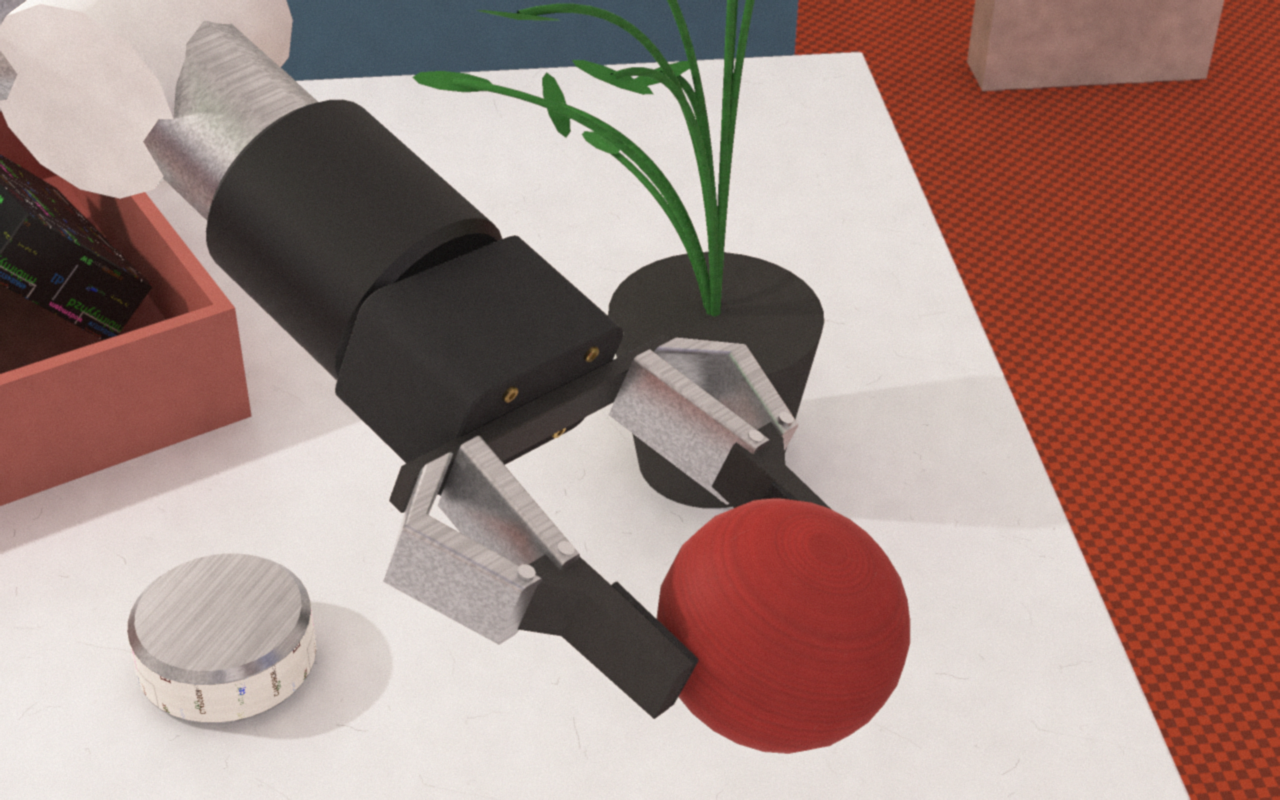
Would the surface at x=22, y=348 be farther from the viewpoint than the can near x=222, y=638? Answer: yes
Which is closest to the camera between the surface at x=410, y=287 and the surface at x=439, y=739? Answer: The closer one is the surface at x=410, y=287.
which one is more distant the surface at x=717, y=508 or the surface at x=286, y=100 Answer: My answer is the surface at x=717, y=508.
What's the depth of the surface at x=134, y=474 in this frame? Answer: Maybe 1.016 m.
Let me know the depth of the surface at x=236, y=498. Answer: The camera is 1.003 m from the surface at x=236, y=498.
